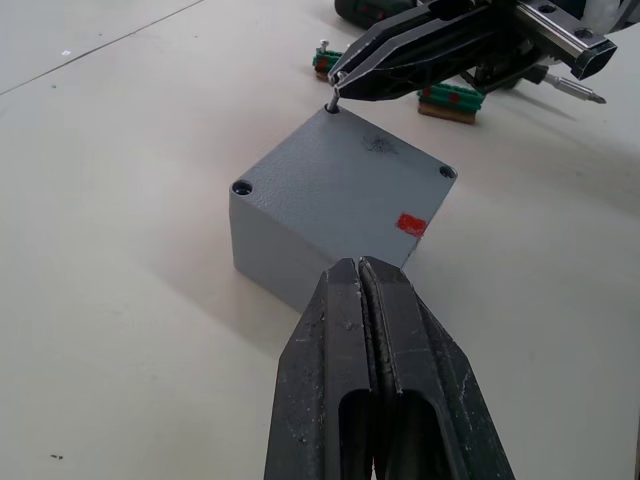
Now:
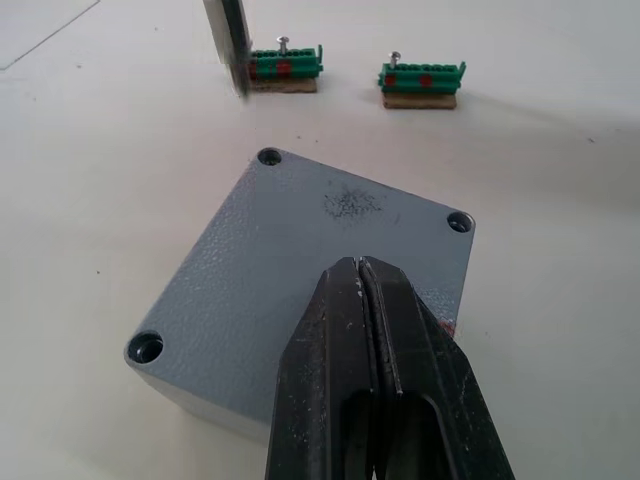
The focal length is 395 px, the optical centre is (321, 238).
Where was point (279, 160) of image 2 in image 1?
[338, 111]
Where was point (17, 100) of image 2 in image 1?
[149, 51]
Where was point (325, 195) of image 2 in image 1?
[364, 138]
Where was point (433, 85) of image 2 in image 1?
[459, 103]
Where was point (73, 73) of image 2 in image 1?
[191, 41]
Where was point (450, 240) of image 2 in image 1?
[437, 180]
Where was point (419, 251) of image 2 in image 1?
[416, 181]
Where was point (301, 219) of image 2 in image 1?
[346, 147]
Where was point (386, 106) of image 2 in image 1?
[419, 111]
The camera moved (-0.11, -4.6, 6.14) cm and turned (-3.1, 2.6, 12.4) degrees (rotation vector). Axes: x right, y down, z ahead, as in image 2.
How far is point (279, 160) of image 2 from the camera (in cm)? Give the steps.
Match in image 1: (338, 111)
Lens distortion: small
Corrected for the turn = (338, 111) rotated by (3.1, -2.6, -12.4) degrees = (290, 88)
Shift in y = 88 - 160 = -72 px
Pixels from centre = 88 - 238 = -150 px
Depth = (focal length × move down - pixels from centre × move ahead) / shift = (395 × (-4.6) - (-150) × 6.14) / (-72) = (-1817 - (-921)) / (-72) = -896 / (-72) = 12.4 cm
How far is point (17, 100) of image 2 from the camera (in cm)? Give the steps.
Match in image 1: (149, 51)
Lens distortion: small
Corrected for the turn = (149, 51) rotated by (3.1, -2.6, -12.4) degrees = (82, 65)
Shift in x = 82 - 17 = 65 px
Pixels from centre = 82 - 321 = -239 px
Depth = (focal length × move right - pixels from centre × move ahead) / shift = (395 × (-0.11) - (-239) × 6.14) / 65 = (-43.45 - (-1467.46)) / 65 = 1424.01 / 65 = 21.9 cm
